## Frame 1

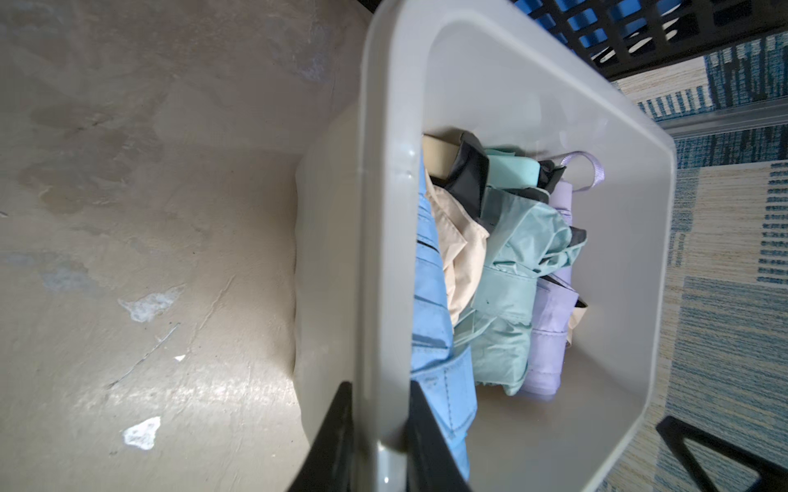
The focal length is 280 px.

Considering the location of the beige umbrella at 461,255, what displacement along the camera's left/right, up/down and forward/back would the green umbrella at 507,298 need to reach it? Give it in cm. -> left 3.8, up 2.9 and back 1.6
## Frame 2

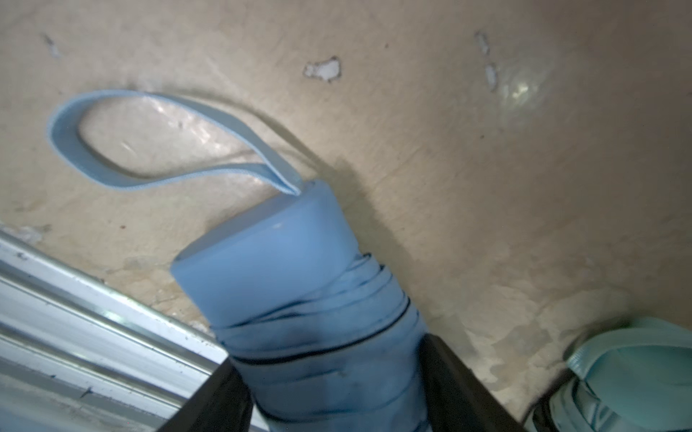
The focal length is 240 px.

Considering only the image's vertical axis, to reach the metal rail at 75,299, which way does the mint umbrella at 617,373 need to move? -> up
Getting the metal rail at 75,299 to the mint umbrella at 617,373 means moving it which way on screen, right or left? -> right
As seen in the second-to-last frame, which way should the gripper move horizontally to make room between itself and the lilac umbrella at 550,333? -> left
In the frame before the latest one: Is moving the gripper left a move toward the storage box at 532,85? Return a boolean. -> false
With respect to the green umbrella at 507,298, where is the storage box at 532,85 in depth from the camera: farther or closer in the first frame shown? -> closer
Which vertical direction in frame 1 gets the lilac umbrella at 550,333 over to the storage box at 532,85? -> up
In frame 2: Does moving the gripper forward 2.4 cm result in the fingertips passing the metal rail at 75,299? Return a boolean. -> true
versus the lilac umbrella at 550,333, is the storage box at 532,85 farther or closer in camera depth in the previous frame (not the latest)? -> closer
